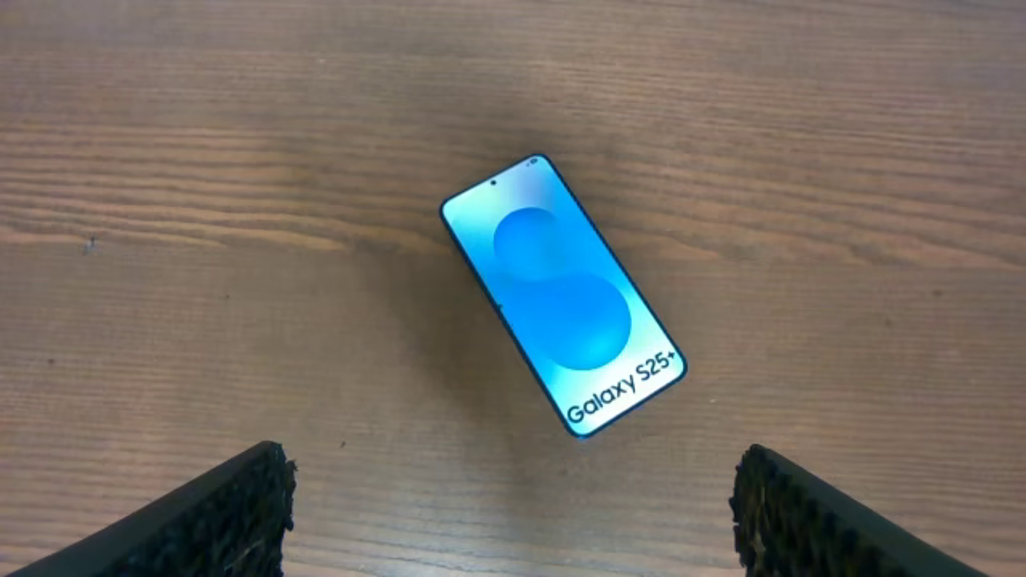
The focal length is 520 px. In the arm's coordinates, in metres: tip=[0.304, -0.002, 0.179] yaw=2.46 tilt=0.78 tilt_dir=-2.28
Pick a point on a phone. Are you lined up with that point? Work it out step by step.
Phone: pixel (565, 297)
Going straight down, the gripper lands at: (502, 467)
Gap right in the picture ~ 0.034 m
Gap up in the picture ~ 0.092 m
Picture right, in the arm's axes = (cos(yaw), sin(yaw)) = (cos(2.46), sin(2.46)) = (-0.777, 0.630)
Picture up, in the arm's axes = (-sin(yaw), cos(yaw)) = (-0.630, -0.777)
Move = gap right * picture right + gap up * picture up = 0.034 * (-0.777, 0.630) + 0.092 * (-0.630, -0.777) = (-0.084, -0.050) m
New position = tip + move = (0.304, -0.002) + (-0.084, -0.050) = (0.220, -0.052) m
Distance to move = sqrt((-0.084)**2 + (-0.050)**2) = 0.098 m
Lined up (within 0.02 m)? 0.098 >= 0.02, so no
